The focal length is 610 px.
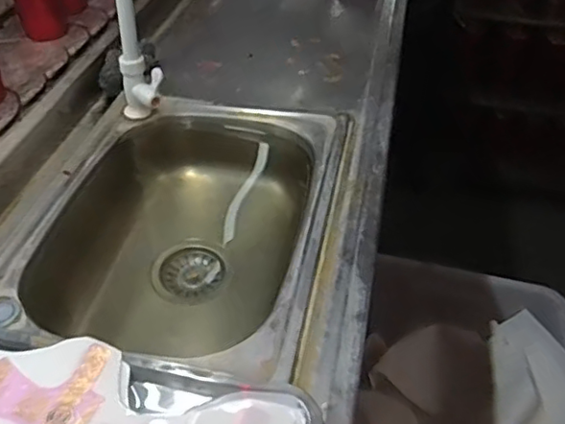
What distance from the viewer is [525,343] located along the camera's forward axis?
1059mm

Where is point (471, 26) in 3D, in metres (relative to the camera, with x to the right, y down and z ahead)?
(0.474, -0.467, 1.563)

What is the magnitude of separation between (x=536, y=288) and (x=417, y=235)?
0.71 m

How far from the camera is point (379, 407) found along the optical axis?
105.0cm

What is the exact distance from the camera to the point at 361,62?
1.01 meters

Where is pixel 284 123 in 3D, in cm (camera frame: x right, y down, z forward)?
(0.2, -12.5, 86.2)

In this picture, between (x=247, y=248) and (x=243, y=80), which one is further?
(x=243, y=80)

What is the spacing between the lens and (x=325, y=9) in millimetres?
1192

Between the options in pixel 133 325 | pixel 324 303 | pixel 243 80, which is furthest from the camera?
pixel 243 80

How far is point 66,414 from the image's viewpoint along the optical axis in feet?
1.66

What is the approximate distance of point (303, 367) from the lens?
55.5cm

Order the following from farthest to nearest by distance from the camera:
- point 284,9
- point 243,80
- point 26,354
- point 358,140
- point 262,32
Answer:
point 284,9, point 262,32, point 243,80, point 358,140, point 26,354

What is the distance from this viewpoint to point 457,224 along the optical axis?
1.84 metres

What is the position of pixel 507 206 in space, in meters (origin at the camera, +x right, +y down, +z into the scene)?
(0.641, -0.015, 1.777)

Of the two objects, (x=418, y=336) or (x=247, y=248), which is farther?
(x=418, y=336)

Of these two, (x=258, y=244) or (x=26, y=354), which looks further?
(x=258, y=244)

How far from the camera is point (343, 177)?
764 millimetres

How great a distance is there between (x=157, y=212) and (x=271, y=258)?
173 millimetres

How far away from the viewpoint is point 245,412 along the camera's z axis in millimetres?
511

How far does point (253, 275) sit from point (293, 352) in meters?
0.28

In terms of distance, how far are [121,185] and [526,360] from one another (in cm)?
71.0

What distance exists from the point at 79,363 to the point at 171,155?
390mm

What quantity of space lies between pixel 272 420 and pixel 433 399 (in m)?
0.66
